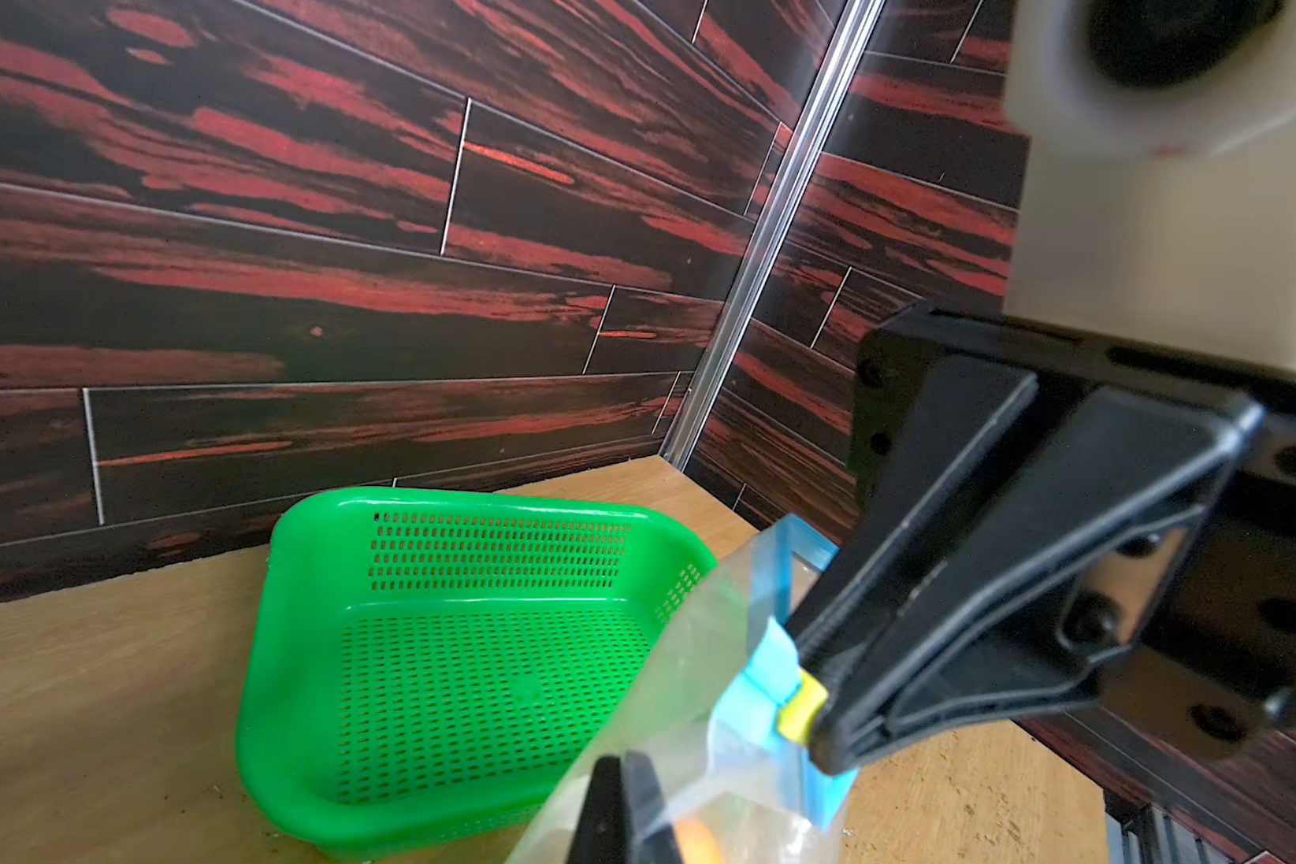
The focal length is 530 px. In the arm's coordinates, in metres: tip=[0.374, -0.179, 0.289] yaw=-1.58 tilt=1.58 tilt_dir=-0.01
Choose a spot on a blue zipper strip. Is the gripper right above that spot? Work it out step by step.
Blue zipper strip: pixel (769, 662)
Spot straight below the gripper: below the image
Offset right in the image ≈ 0.021 m
Offset up in the image ≈ 0.008 m
Image right, in the arm's axes = (cos(yaw), sin(yaw)) = (cos(-1.58), sin(-1.58)) = (-0.009, -1.000)
Image up, in the arm's axes = (-sin(yaw), cos(yaw)) = (1.000, -0.009)
Move = offset right * image right + offset up * image up = 0.021 * (-0.009, -1.000) + 0.008 * (1.000, -0.009) = (0.008, -0.021) m
Target = tip + move = (0.374, -0.179) + (0.008, -0.021) = (0.382, -0.200) m
Distance to move = sqrt(0.008^2 + (-0.021)^2) = 0.022 m
Lined up (within 0.02 m)? 0.022 >= 0.02, so no
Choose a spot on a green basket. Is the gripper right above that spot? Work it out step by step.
Green basket: pixel (263, 737)
Spot straight below the gripper: below the image
Offset right in the image ≈ -0.120 m
Offset up in the image ≈ 0.114 m
Image right, in the arm's axes = (cos(yaw), sin(yaw)) = (cos(-1.58), sin(-1.58)) = (-0.009, -1.000)
Image up, in the arm's axes = (-sin(yaw), cos(yaw)) = (1.000, -0.009)
Move = offset right * image right + offset up * image up = -0.120 * (-0.009, -1.000) + 0.114 * (1.000, -0.009) = (0.115, 0.119) m
Target = tip + move = (0.374, -0.179) + (0.115, 0.119) = (0.489, -0.060) m
Distance to move = sqrt(0.115^2 + 0.119^2) = 0.165 m
Lined up (within 0.02 m)? 0.165 >= 0.02, so no
